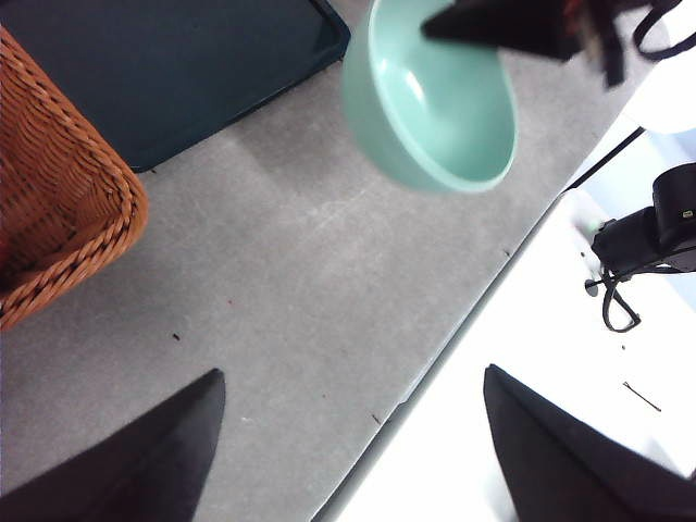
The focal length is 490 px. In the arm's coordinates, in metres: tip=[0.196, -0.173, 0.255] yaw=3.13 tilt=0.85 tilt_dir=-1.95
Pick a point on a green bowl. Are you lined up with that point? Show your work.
Green bowl: pixel (429, 106)
Spot straight below the gripper: (222, 443)
Gap right in the picture ~ 0.100 m
Gap up in the picture ~ 0.213 m
Picture right, in the arm's axes = (cos(yaw), sin(yaw)) = (cos(3.13), sin(3.13)) = (-1.000, 0.012)
Picture up, in the arm's axes = (-sin(yaw), cos(yaw)) = (-0.012, -1.000)
Move = gap right * picture right + gap up * picture up = 0.100 * (-1.000, 0.012) + 0.213 * (-0.012, -1.000) = (-0.103, -0.212) m
New position = tip + move = (0.196, -0.173) + (-0.103, -0.212) = (0.093, -0.385) m
Distance to move = sqrt((-0.103)**2 + (-0.212)**2) = 0.236 m
Lined up (within 0.02 m)? 0.236 >= 0.02, so no
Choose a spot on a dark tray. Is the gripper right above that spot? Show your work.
Dark tray: pixel (160, 73)
Spot straight below the gripper: (222, 443)
Gap right in the picture ~ -0.078 m
Gap up in the picture ~ 0.265 m
Picture right, in the arm's axes = (cos(yaw), sin(yaw)) = (cos(3.13), sin(3.13)) = (-1.000, 0.012)
Picture up, in the arm's axes = (-sin(yaw), cos(yaw)) = (-0.012, -1.000)
Move = gap right * picture right + gap up * picture up = -0.078 * (-1.000, 0.012) + 0.265 * (-0.012, -1.000) = (0.075, -0.266) m
New position = tip + move = (0.196, -0.173) + (0.075, -0.266) = (0.271, -0.439) m
Distance to move = sqrt(0.075**2 + (-0.266)**2) = 0.276 m
Lined up (within 0.02 m)? 0.276 >= 0.02, so no
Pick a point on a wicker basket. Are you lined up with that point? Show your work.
Wicker basket: pixel (73, 203)
Spot straight below the gripper: (222, 443)
Gap right in the picture ~ -0.110 m
Gap up in the picture ~ 0.136 m
Picture right, in the arm's axes = (cos(yaw), sin(yaw)) = (cos(3.13), sin(3.13)) = (-1.000, 0.012)
Picture up, in the arm's axes = (-sin(yaw), cos(yaw)) = (-0.012, -1.000)
Move = gap right * picture right + gap up * picture up = -0.110 * (-1.000, 0.012) + 0.136 * (-0.012, -1.000) = (0.108, -0.137) m
New position = tip + move = (0.196, -0.173) + (0.108, -0.137) = (0.304, -0.310) m
Distance to move = sqrt(0.108**2 + (-0.137)**2) = 0.174 m
Lined up (within 0.02 m)? 0.174 >= 0.02, so no
